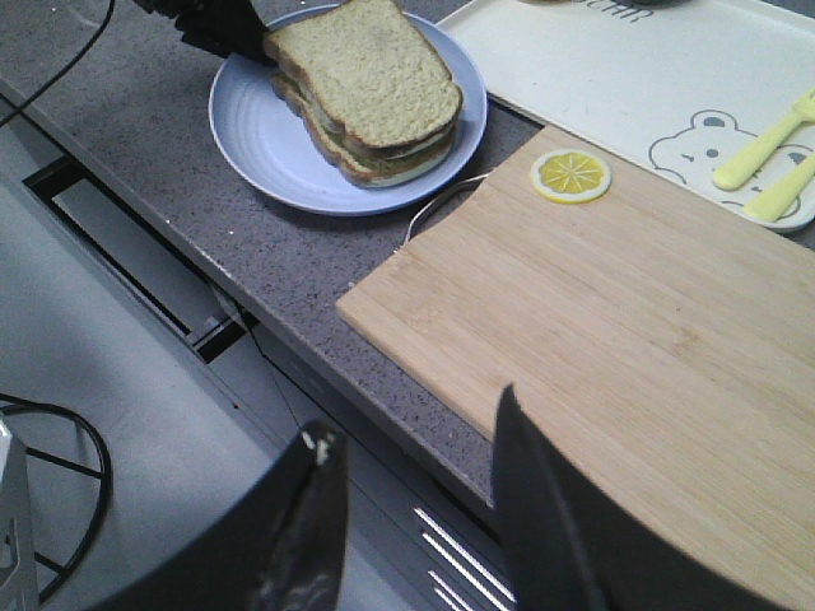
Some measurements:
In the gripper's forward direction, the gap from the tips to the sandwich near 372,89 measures 42 cm.
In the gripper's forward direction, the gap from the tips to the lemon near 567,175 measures 37 cm.
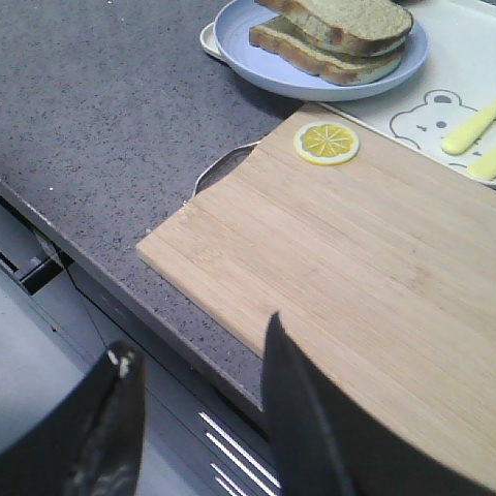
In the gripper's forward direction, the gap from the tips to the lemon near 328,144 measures 37 cm.
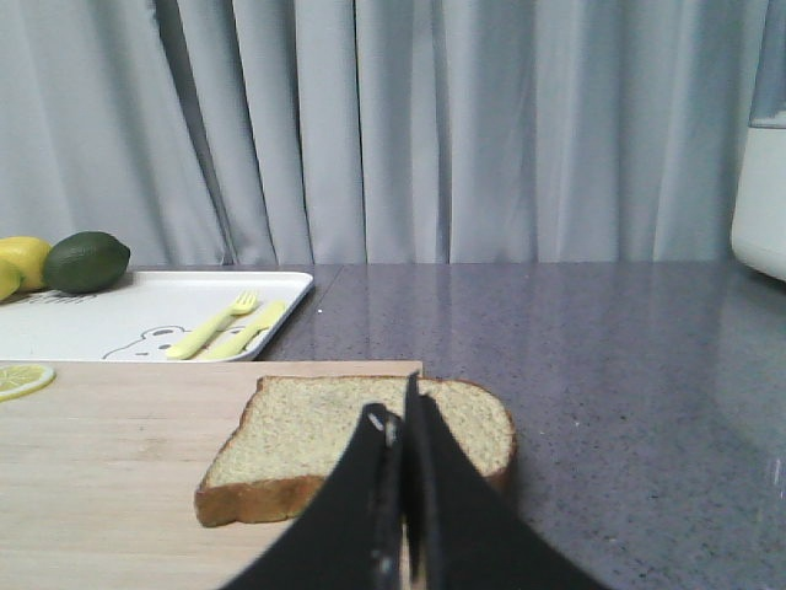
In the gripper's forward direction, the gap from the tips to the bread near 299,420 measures 17 cm.
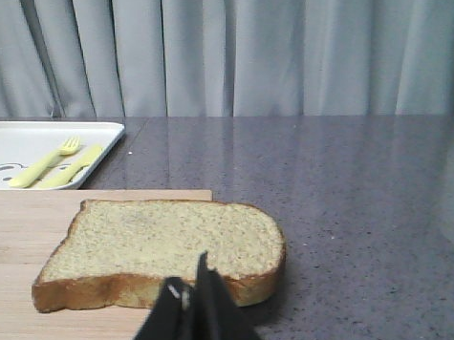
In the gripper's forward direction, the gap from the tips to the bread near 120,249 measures 15 cm.
